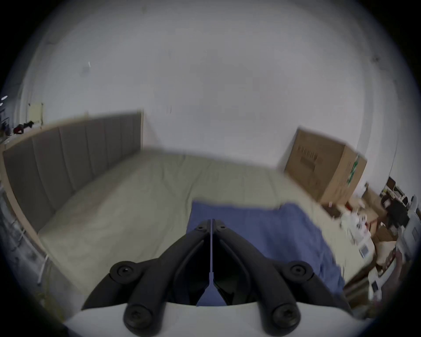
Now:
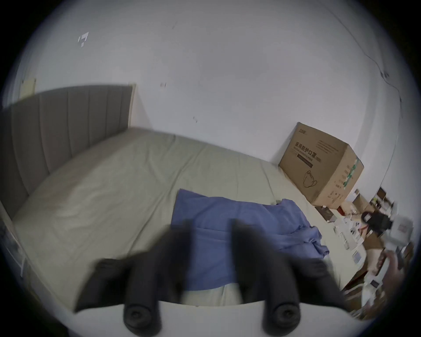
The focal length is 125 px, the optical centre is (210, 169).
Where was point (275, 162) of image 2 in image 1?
[281, 166]
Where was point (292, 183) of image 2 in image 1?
[297, 186]
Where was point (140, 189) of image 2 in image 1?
[160, 203]
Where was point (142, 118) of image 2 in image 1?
[153, 138]
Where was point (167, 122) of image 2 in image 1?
[177, 140]
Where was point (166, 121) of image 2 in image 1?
[176, 139]
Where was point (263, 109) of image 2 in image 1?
[263, 119]
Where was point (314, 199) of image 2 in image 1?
[320, 198]
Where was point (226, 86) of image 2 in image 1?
[226, 102]
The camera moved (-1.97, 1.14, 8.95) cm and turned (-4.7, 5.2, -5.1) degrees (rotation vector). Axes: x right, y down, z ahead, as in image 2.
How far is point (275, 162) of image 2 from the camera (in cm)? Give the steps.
Match in image 1: (281, 166)
Lens distortion: too large to triangulate
Estimated depth ≈ 119.4 cm
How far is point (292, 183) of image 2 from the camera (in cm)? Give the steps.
Match in image 1: (297, 186)
Lens distortion: too large to triangulate
Estimated depth ≈ 86.9 cm
